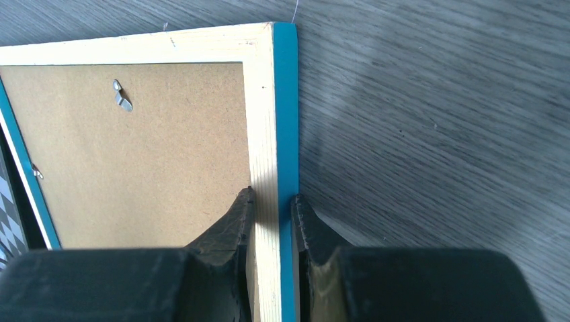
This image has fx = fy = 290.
Between the surface at (201, 177) and the surface at (421, 92), the one lying at greater depth is the surface at (201, 177).
The surface at (525, 260) has a depth from the camera of 33 mm.
The camera is separated from the surface at (438, 51) by 99 mm.
